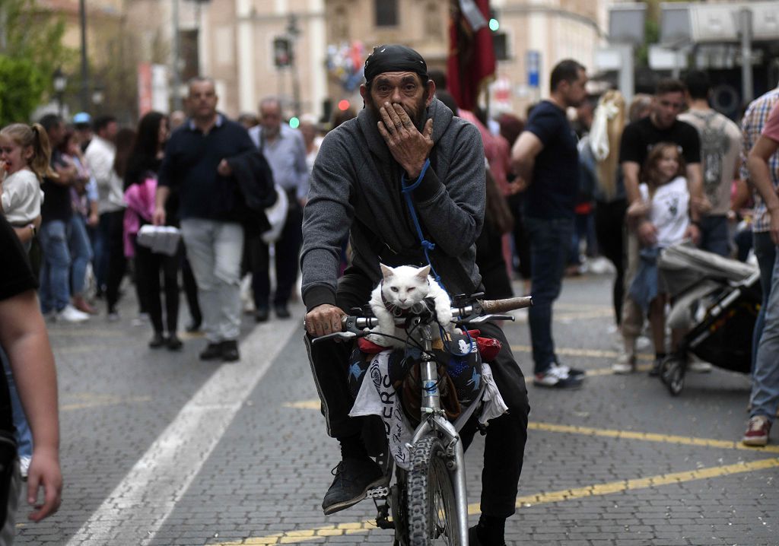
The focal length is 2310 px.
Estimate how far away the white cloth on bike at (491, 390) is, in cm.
746.5
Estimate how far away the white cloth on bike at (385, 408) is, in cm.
732.5
